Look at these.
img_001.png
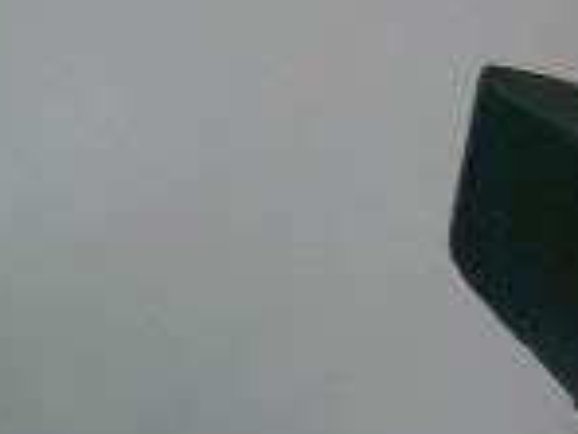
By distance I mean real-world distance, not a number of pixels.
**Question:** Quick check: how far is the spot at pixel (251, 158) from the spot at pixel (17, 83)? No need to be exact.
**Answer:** About 78 mm

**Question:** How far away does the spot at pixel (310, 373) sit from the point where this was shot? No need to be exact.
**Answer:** About 229 mm

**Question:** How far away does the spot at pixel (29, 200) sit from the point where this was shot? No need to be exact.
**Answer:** About 236 mm

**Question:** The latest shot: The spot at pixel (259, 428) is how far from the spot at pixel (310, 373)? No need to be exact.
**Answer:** About 21 mm

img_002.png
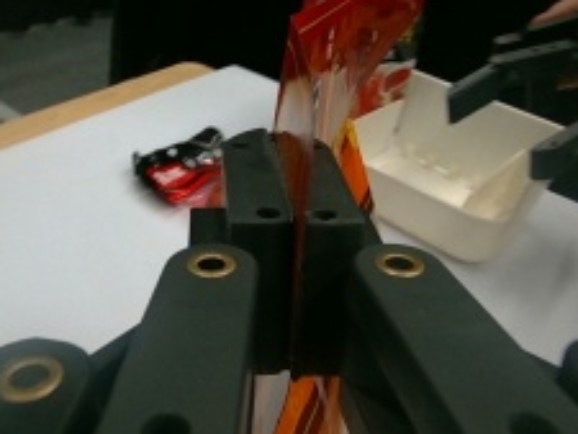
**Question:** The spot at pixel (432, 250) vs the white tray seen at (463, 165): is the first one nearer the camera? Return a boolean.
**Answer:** True

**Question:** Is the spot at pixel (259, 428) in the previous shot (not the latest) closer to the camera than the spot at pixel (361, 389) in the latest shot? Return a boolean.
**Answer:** False

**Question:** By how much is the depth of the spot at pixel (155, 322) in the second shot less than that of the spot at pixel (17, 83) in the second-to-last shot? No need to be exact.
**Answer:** 195 mm

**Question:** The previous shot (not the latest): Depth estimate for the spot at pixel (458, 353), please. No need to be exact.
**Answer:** About 244 mm

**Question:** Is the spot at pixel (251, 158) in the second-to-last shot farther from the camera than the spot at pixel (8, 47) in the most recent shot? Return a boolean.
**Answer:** False

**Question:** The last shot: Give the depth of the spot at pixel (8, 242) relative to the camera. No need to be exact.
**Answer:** About 405 mm

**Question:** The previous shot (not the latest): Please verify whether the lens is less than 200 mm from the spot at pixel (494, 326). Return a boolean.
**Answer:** False

